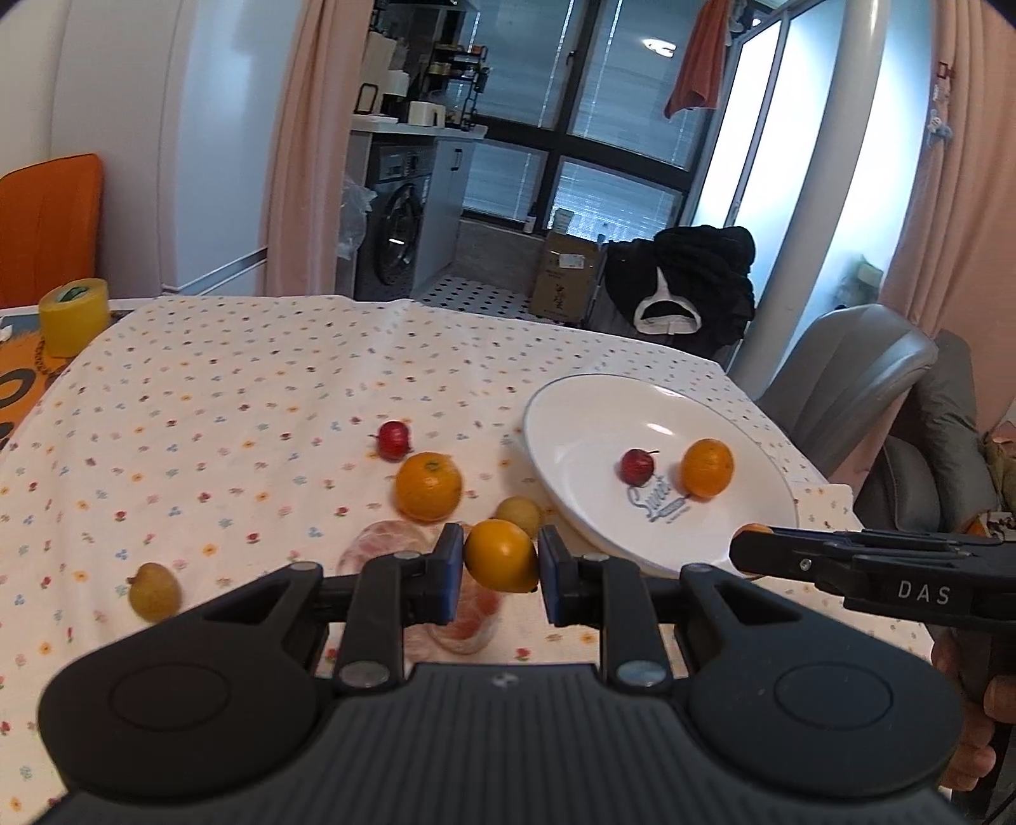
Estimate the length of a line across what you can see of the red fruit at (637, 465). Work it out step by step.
Physical size ≈ 2.7 cm
Endpoints: (627, 485), (645, 450)
Size in the image = √((645 − 627)² + (485 − 450)²) = 39 px
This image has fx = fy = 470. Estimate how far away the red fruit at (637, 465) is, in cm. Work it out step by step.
Distance = focal length × physical size ÷ size in the image = 470 × 2.7 ÷ 39 = 32.5 cm
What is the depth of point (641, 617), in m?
0.075
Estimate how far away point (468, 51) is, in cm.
210.5
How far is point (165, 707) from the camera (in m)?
0.042
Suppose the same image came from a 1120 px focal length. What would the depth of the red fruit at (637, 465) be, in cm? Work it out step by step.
Distance = focal length × physical size ÷ size in the image = 1120 × 2.7 ÷ 39 = 77.5 cm
